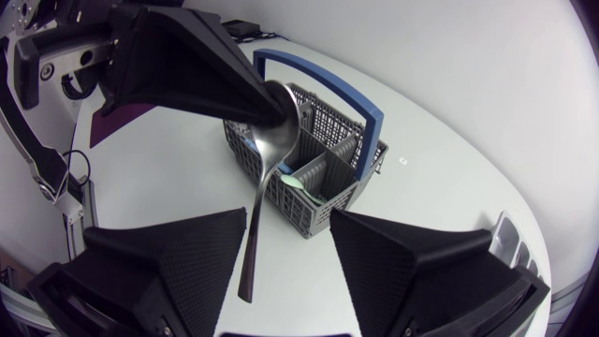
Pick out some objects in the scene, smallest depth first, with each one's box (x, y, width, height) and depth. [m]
light green plastic spoon: [281, 174, 45, 32], 0.237 m
gray plastic cutlery basket: [224, 83, 163, 156], 0.281 m
black electronic device: [223, 20, 38, 18], 0.871 m

